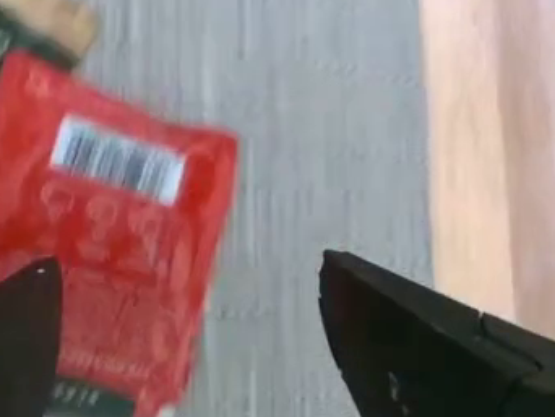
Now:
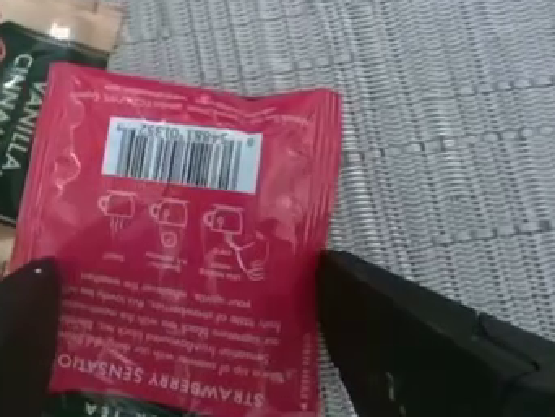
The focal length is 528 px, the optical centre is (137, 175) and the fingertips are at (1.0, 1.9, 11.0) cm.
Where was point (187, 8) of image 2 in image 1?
[147, 34]
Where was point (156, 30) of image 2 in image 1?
[124, 44]
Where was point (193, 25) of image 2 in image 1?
[150, 46]
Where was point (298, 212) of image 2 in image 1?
[201, 226]
